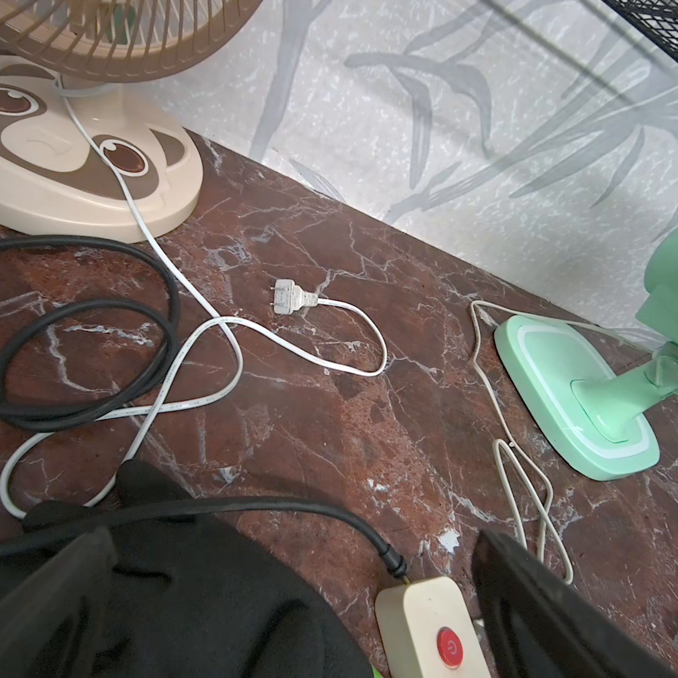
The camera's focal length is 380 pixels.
Query: left/right distance from the fingertips to the tan fan seen at (5, 151)
Use centimetres. Use signs: + is right.
Result: -20.7
Query: Sideways, where's the black glove compared to the fingertips (centimetres)? Positive means right.
Result: -3.9
Query: How far in the gripper's pointing direction does the black glove lie beyond the fingertips (centimetres)?
Result: 4.8
Query: In the tool frame, what's the up-or-down component of the offset to the black glove from the tool axis (centimetres)? Count up as positive.
Result: -11.0
Query: Tool tip moves 33 cm along its heading. Still short of the white plug seen at (291, 298) afterwards? Yes or no?
Result: No.
Query: What is the depth gap between the gripper fingertips and the tan fan seen at (5, 151), along the approach direction only (centimetres)?
Result: 24.1
